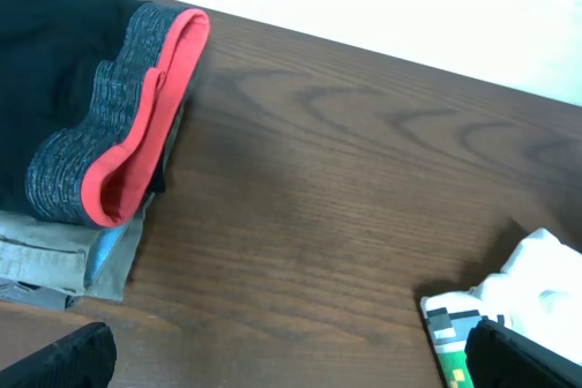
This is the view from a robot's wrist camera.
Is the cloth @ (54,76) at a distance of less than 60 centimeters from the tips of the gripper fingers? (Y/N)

Y

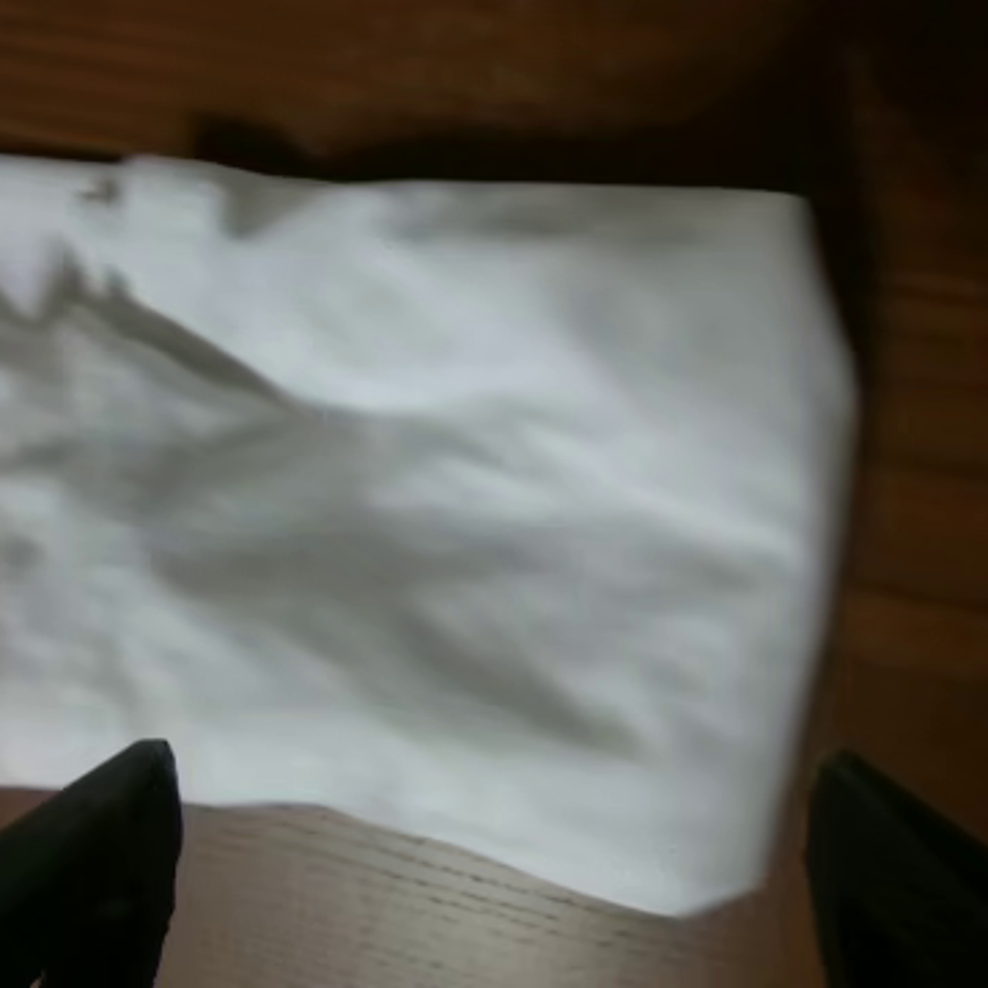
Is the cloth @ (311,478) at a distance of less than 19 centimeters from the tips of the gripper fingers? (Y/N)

Y

